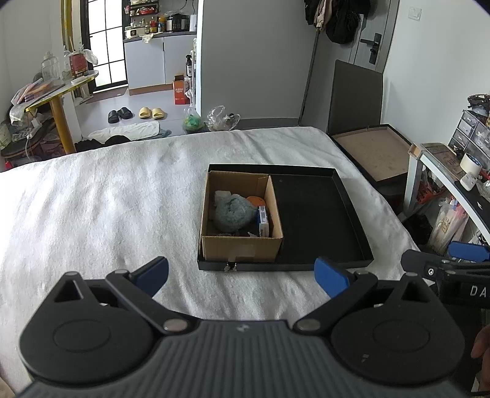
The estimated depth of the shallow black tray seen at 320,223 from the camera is 575 mm.
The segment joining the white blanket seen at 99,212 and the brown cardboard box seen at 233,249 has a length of 416 mm.
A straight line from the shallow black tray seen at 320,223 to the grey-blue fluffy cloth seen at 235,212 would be 240 mm long.
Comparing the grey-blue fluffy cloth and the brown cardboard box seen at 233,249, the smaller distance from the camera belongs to the brown cardboard box.
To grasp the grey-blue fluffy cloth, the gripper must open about 82 mm.
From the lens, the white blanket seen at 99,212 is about 557 mm away.
